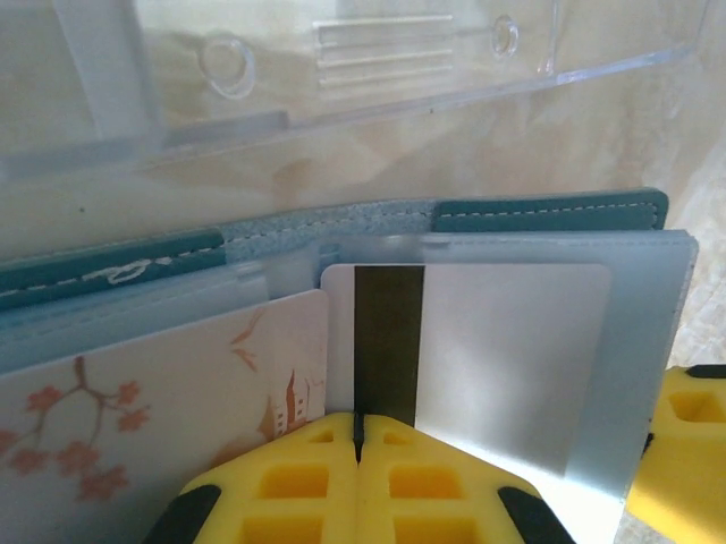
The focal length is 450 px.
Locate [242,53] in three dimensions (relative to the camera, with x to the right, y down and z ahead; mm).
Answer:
(-17, -33, 66)

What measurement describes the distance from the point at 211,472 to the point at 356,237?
4.6cm

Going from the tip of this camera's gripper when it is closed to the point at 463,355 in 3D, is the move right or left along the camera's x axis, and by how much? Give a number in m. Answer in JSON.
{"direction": "right", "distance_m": 0.020}

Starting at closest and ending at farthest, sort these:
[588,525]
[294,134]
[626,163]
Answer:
[294,134] → [588,525] → [626,163]

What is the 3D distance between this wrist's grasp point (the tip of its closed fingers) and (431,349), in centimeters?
2.5

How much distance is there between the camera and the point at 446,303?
83mm

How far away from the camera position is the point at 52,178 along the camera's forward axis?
0.057 metres

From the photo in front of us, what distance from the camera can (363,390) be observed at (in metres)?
0.088

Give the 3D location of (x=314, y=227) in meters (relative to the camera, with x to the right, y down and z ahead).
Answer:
(-0.007, -0.009, 0.082)

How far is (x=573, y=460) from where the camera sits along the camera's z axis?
9.5 centimetres

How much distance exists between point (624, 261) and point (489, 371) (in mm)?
32

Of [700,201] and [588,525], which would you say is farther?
[700,201]

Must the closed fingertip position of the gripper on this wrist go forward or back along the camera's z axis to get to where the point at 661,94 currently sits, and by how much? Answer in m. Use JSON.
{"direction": "forward", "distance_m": 0.052}

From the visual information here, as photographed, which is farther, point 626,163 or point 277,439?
point 626,163

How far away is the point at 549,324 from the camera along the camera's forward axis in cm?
8.4

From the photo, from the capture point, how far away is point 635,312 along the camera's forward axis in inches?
3.18

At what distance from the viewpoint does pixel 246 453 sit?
74mm

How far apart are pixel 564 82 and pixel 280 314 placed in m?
0.095

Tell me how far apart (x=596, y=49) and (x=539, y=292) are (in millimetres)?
79

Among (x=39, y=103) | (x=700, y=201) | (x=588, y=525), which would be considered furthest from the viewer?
(x=700, y=201)

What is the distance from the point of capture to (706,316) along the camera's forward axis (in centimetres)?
26.1

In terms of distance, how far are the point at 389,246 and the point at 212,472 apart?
0.156ft

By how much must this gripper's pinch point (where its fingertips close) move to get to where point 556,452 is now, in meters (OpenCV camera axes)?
(0.042, 0.004, 0.001)

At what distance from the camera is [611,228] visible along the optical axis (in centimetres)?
9.7

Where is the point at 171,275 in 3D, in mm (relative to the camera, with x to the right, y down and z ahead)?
(-27, 0, 66)

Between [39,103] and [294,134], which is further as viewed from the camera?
[294,134]

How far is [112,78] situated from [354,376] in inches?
2.45
